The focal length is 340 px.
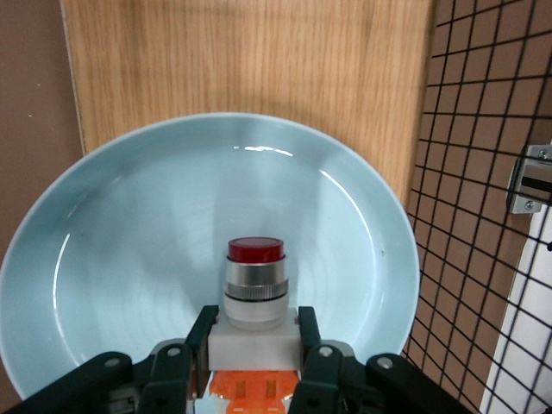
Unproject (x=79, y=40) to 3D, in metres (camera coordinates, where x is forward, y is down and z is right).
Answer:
(0.122, -0.062, -0.073)

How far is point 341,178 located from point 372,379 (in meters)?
0.083

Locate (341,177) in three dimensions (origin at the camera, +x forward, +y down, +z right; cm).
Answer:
(15.3, -1.5, 2.8)

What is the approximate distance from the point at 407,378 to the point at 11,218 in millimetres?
324

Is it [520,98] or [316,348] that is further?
[520,98]

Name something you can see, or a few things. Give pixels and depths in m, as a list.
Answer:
- plate [146,224]: 0.146 m
- dark red cap [256,249]: 0.134 m
- wooden floor [241,61]: 0.136 m

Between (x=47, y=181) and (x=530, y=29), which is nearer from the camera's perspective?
(x=47, y=181)

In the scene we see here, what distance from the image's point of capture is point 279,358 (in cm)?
12.9

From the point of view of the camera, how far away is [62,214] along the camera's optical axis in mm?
130

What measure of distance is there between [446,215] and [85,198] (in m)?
0.363

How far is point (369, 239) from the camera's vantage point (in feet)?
0.552

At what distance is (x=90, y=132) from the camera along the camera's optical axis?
0.131 metres

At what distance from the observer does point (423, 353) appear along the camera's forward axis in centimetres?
43.9

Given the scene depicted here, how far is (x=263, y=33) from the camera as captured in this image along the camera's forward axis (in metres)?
0.135

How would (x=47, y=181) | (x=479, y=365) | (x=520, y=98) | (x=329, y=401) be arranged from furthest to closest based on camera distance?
(x=479, y=365)
(x=520, y=98)
(x=47, y=181)
(x=329, y=401)

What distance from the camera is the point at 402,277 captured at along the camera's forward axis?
0.168 meters

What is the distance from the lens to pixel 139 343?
0.529ft

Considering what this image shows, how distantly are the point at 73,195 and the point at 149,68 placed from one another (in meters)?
0.057
